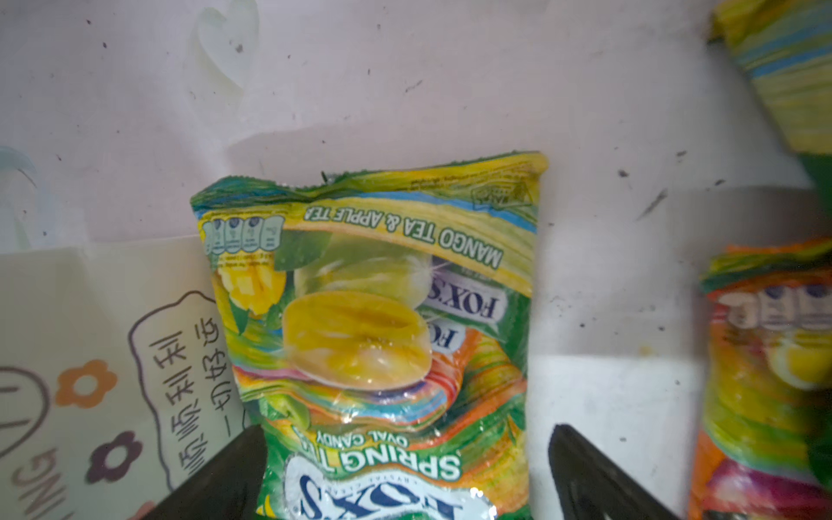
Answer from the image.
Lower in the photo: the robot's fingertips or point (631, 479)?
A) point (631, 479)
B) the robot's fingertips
A
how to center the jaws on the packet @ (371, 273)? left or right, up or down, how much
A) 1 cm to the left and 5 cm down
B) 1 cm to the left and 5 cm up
B
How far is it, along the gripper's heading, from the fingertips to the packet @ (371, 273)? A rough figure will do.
2 cm.
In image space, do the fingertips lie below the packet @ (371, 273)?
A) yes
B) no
A
